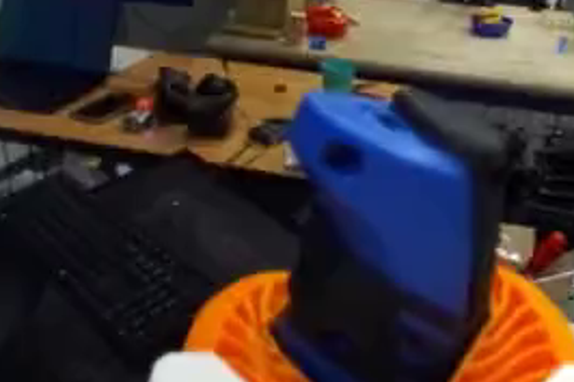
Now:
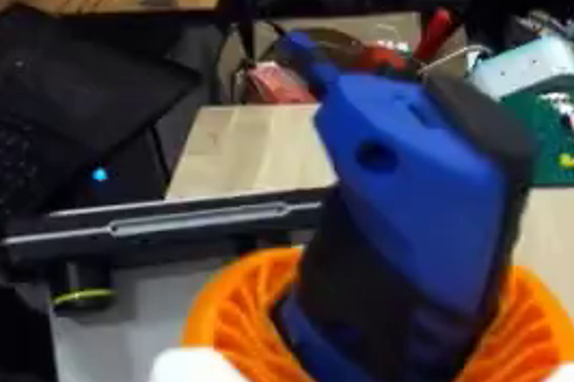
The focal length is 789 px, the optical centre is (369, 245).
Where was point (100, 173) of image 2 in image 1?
hidden
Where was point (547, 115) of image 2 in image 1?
out of view
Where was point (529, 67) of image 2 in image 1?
out of view
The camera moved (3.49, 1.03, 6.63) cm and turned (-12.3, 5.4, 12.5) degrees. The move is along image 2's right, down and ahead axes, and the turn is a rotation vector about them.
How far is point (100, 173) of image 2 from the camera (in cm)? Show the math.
Match in image 1: hidden, so can't triangulate
Estimated depth ~ 88.8 cm
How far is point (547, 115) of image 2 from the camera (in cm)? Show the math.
Match in image 1: out of view, so can't triangulate
Estimated depth ~ 84.3 cm
